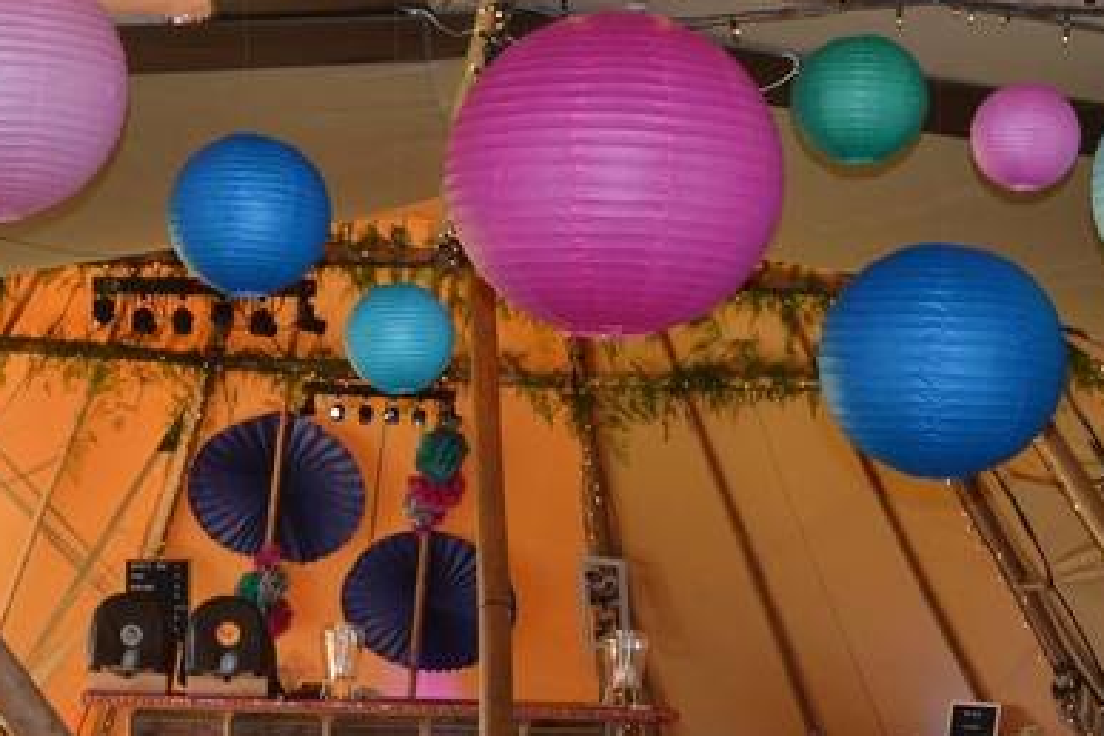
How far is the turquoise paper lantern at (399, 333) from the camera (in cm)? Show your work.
Edge pixels: (399, 282), (399, 397)
Physical size: about 24.9 cm
Apparent size = 397 - 282 = 115 px
Focal length: about 2530 px
Depth = focal length * physical size / apparent size = 2530 * 24.9 / 115 = 547.8 cm
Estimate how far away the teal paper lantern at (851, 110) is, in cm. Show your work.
Edge pixels: (789, 101), (929, 101)
Physical size: about 25.9 cm
Apparent size = 929 - 789 = 140 px
Depth = focal length * physical size / apparent size = 2530 * 25.9 / 140 = 468.1 cm
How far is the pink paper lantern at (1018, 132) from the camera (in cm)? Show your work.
Edge pixels: (968, 139), (1083, 139)
Physical size: about 22.1 cm
Apparent size = 1083 - 968 = 115 px
Depth = focal length * physical size / apparent size = 2530 * 22.1 / 115 = 486.2 cm
